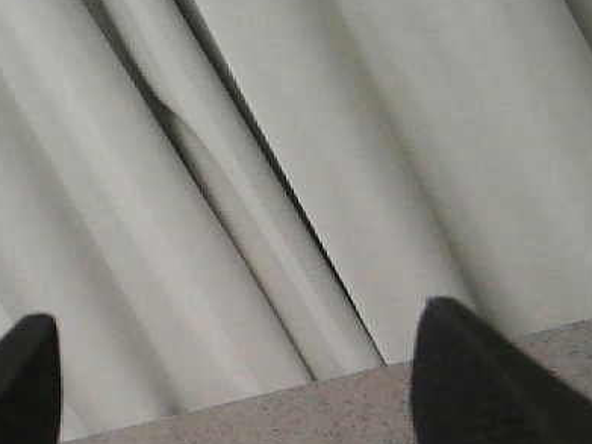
I want to know how far the point at <292, 258> is from the camera. In centimetres, please. No need to be exact. Use a full sentence.
From the viewpoint of this photo, the point at <292, 258> is 67 centimetres away.
how far away is the point at <494, 337> from the point at <292, 258>
In centimetres, please. No need to be exact. Use a full sentence.
The distance of the point at <292, 258> from the point at <494, 337> is about 57 centimetres.
please estimate depth for the point at <305, 59>
In centimetres, please. No need to be exact. Use a full sentence.
The depth of the point at <305, 59> is 60 centimetres.
Check whether the distance from the camera to the point at <494, 337> is below 22 centimetres. (yes/no)
Yes
Say how far the point at <326, 197> is from the point at <305, 59>. In centimetres, please. No need to be exact. Use a full sentence.
The segment joining the point at <326, 197> and the point at <305, 59> has a length of 12 centimetres.
Compute the norm of the vector from the point at <510, 78> to the point at <454, 158>. In centimetres, please. No need to be exact. Use a full sentence.
The point at <510, 78> and the point at <454, 158> sit about 9 centimetres from each other.
